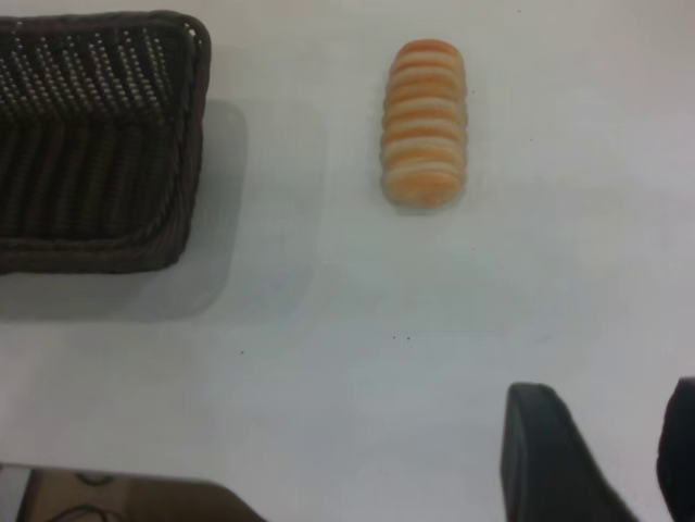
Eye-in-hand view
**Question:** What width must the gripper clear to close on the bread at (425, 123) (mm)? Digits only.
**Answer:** 62

